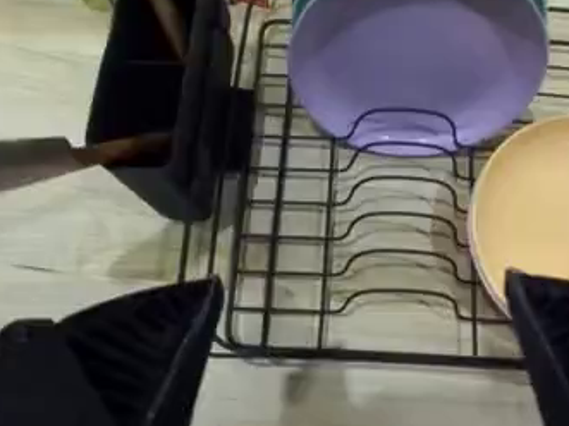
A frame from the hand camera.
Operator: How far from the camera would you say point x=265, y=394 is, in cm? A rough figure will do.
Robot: Estimated at 44 centimeters.
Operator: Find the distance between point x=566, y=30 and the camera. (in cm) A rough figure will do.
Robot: 53 centimeters, roughly.
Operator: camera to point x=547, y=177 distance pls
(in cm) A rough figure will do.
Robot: It's about 45 centimeters away.
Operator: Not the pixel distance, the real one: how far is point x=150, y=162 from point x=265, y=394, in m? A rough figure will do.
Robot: My estimate is 0.18 meters.
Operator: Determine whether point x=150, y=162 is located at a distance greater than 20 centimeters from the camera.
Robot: yes
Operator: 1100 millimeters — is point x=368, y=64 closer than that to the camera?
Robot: yes
